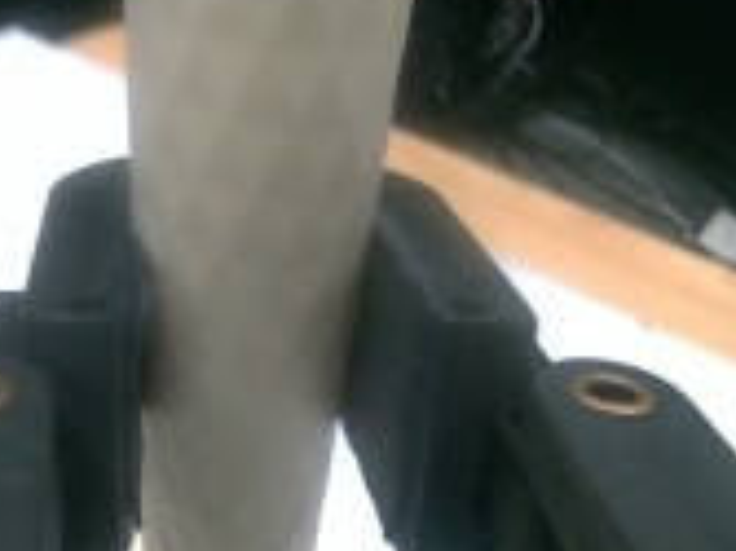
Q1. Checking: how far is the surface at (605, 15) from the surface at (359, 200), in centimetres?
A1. I get 193.3 centimetres.

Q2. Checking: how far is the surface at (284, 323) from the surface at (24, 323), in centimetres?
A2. I get 2.5 centimetres.

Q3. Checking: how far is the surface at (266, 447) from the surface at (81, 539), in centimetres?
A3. I get 2.4 centimetres.

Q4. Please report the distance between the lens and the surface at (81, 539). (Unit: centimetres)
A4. I'd say 8.1 centimetres.

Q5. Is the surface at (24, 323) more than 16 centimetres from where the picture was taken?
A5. no

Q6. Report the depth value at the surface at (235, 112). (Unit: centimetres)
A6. About 7.6 centimetres from the camera.

